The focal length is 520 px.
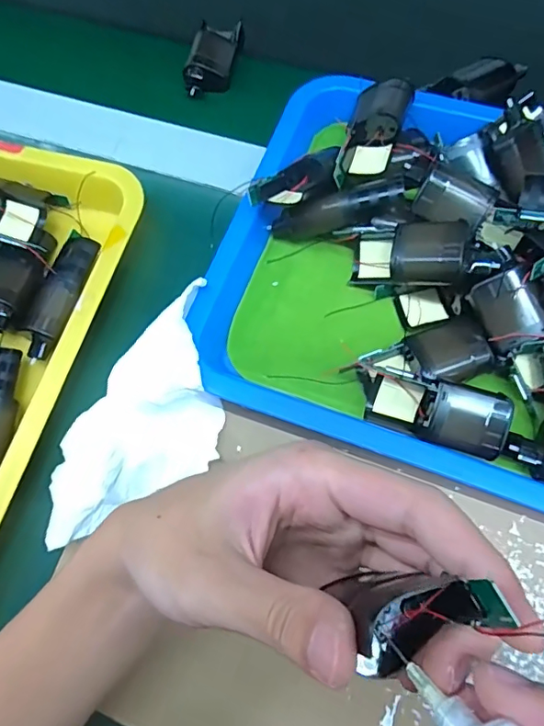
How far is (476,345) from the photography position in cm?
30.5

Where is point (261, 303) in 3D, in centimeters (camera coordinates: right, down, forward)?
(-0.7, -4.0, 34.5)

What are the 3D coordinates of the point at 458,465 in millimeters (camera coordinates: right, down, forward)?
(106, 58, 295)

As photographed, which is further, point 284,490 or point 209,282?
point 209,282

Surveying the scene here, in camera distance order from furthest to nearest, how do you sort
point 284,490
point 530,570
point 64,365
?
point 64,365 → point 530,570 → point 284,490

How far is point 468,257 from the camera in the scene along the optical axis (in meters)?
0.300

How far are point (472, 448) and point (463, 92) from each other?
292 millimetres

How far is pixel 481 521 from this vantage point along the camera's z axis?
0.298 metres

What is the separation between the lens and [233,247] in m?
0.333

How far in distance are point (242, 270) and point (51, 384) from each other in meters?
0.140

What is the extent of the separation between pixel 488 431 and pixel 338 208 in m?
0.164

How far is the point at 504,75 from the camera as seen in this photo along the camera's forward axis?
0.408 metres

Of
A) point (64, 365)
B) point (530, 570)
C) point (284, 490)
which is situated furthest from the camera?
point (64, 365)

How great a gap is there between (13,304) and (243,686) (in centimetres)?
26.9

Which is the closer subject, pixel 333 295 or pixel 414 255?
pixel 414 255

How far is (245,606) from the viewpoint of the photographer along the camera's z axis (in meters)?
0.153

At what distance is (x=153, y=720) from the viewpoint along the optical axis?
269 millimetres

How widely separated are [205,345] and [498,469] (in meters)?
0.183

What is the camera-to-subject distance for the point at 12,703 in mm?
222

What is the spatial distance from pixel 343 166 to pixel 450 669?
0.978 ft

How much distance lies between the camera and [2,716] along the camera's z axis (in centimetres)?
22.2

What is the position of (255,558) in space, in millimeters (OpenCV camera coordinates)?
(-5, 66, 175)

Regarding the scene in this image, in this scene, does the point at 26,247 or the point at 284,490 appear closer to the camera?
the point at 284,490
